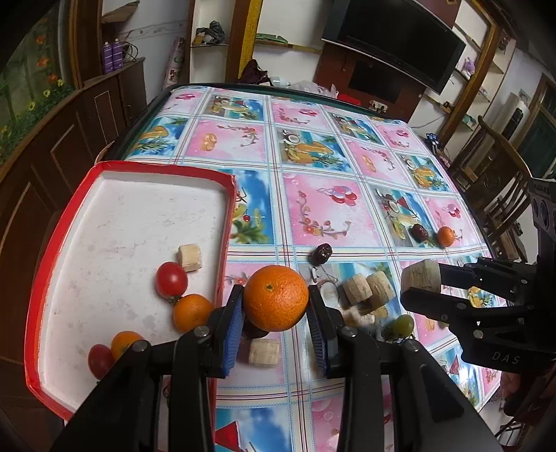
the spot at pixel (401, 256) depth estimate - 10 inches
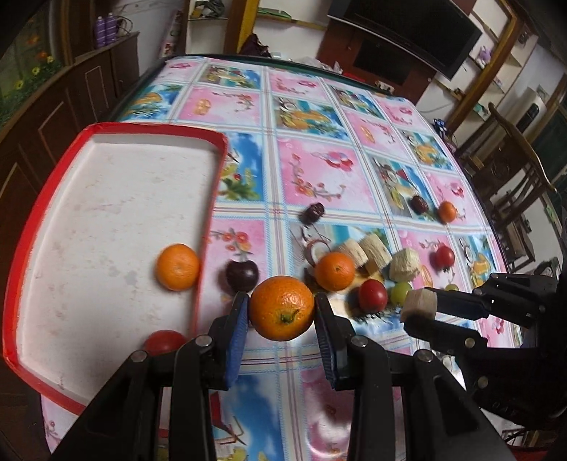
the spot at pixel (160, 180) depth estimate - 8 inches
